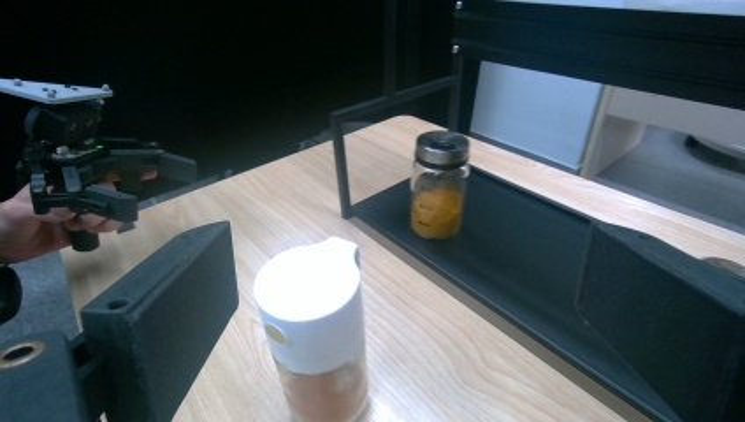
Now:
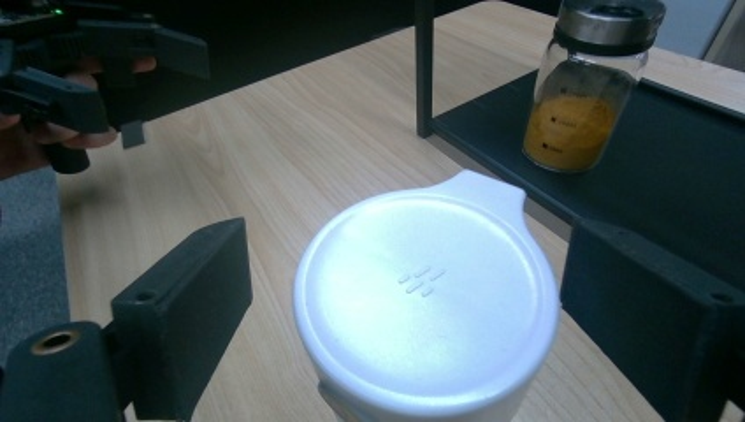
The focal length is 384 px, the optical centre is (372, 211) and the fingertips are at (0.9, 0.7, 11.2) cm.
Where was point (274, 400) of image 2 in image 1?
[242, 395]
